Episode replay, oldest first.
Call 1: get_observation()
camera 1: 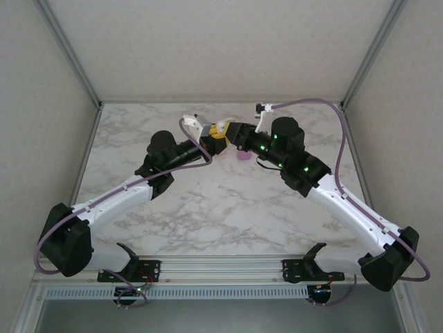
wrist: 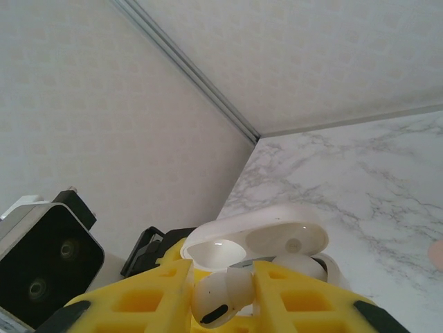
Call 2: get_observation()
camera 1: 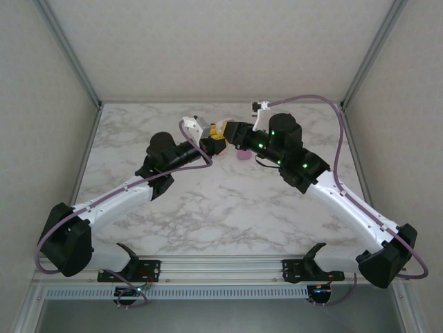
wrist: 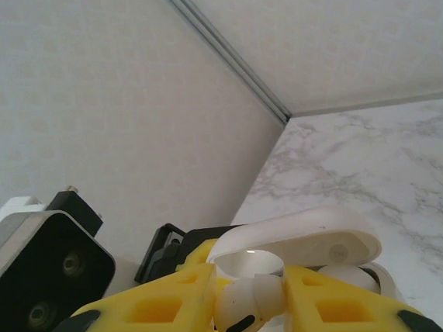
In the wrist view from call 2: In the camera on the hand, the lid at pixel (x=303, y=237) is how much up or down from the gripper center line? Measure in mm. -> 12 mm up
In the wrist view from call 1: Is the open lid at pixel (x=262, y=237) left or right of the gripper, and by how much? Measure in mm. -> 14 mm right
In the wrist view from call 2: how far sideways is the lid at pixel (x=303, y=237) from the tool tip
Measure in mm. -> 16 mm right
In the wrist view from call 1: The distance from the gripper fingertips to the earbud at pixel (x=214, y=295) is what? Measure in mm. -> About 9 mm
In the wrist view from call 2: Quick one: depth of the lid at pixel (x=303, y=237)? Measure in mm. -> About 93 mm
